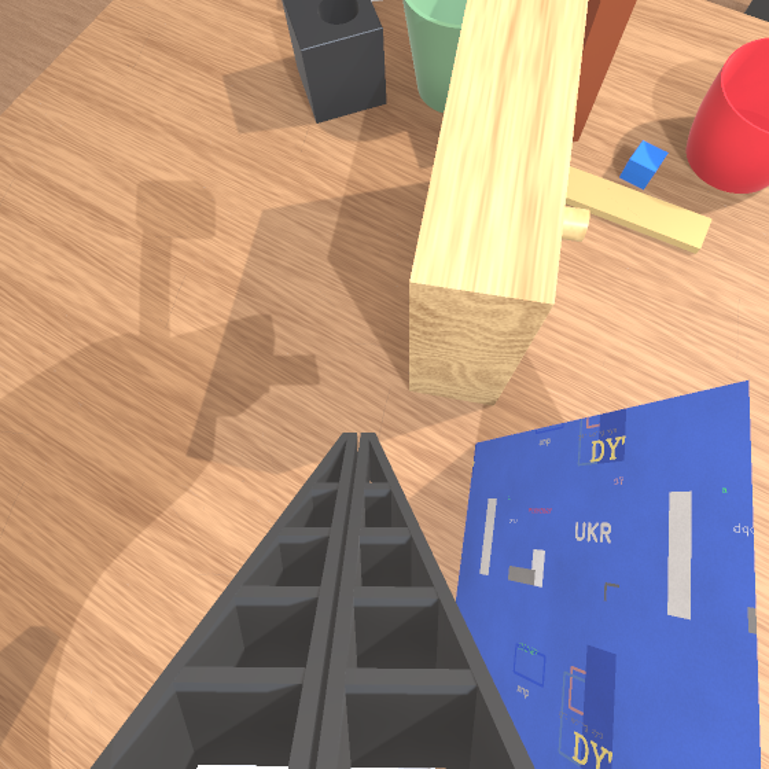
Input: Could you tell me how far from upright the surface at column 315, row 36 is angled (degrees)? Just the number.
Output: 90
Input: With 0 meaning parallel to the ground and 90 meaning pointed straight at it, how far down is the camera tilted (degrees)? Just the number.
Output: 72
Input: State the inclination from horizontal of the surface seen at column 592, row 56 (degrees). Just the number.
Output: 90
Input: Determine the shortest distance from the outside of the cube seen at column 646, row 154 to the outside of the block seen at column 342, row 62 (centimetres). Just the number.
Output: 18.9
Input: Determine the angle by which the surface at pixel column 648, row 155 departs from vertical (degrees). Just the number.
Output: 90
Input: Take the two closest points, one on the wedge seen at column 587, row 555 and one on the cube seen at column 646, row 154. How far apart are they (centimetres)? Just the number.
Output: 20.9
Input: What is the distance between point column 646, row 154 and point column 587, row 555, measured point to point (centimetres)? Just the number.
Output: 29.7
